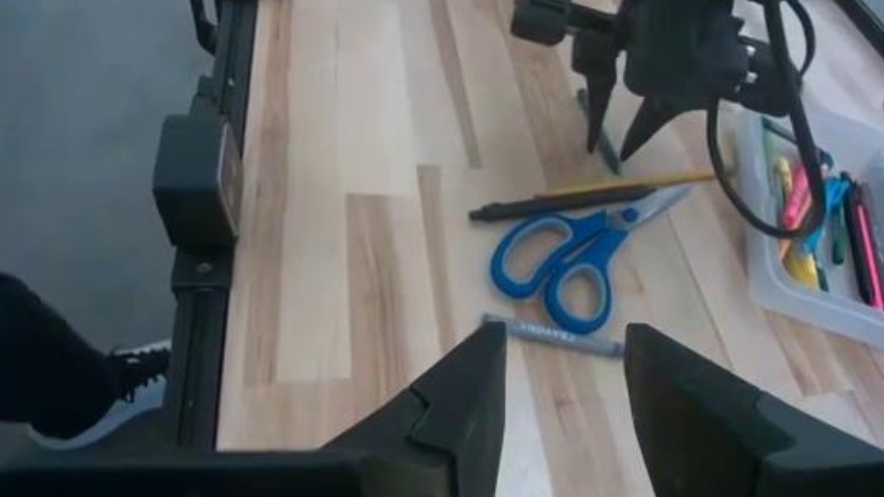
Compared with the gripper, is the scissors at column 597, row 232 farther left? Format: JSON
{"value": false}
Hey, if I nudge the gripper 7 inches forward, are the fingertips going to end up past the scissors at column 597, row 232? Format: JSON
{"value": false}
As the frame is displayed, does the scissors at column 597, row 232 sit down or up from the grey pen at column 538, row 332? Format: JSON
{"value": "up"}
